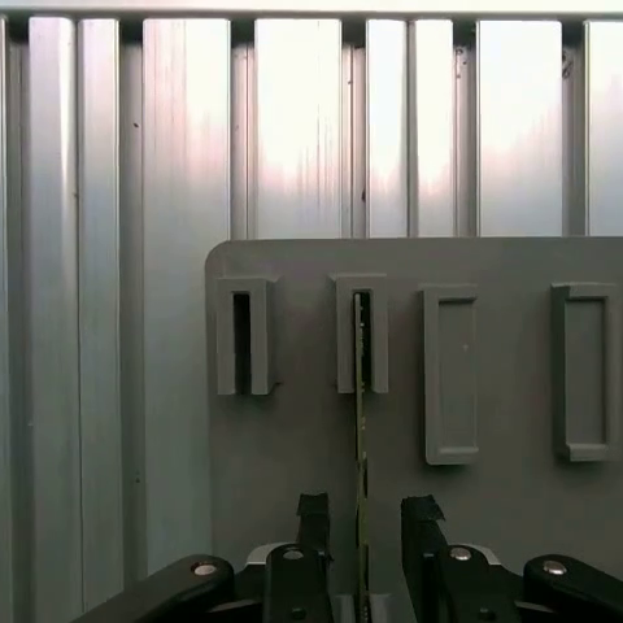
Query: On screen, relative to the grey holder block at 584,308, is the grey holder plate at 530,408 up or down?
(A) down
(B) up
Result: (A)
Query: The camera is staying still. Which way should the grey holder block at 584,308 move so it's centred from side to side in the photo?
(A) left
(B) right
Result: (A)
